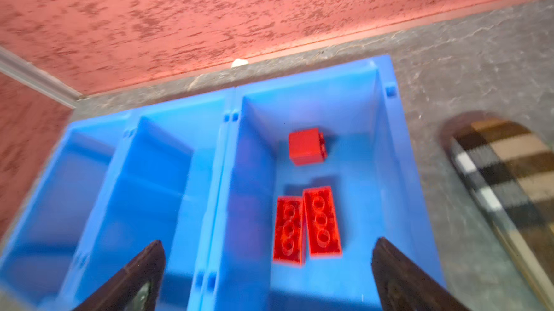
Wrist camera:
| jaw tips to the plaid case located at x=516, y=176 forward along the gripper's axis | 3.1 in |
| lateral correction for the plaid case | right |
